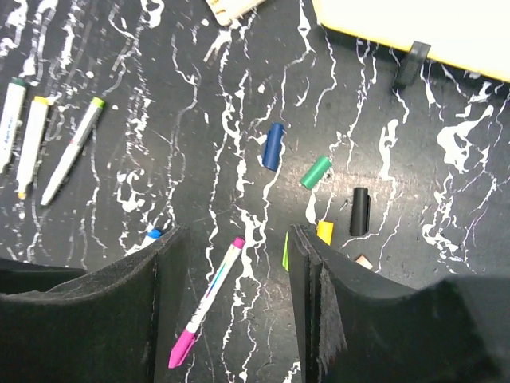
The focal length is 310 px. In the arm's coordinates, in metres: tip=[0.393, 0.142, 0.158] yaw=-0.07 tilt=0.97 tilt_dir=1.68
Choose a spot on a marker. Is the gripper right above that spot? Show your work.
Marker: at (183, 346)
Going straight down, the gripper lands at: (280, 222)
Gap right in the picture ≈ -0.091 m
Gap up in the picture ≈ -0.117 m
Picture right, in the arm's axes = (cos(yaw), sin(yaw)) = (cos(-0.07), sin(-0.07)) = (0.998, -0.070)
Picture up, in the arm's axes = (-sin(yaw), cos(yaw)) = (0.070, 0.998)
Move = gap right × picture right + gap up × picture up = -0.091 × (0.998, -0.070) + (-0.117) × (0.070, 0.998) = (-0.099, -0.110) m
New position = tip + move = (0.393, 0.142) + (-0.099, -0.110) = (0.294, 0.032) m
Distance to move = √((-0.099)² + (-0.110)²) = 0.148 m
Lined up (within 0.02 m)? 0.148 ≥ 0.02, so no
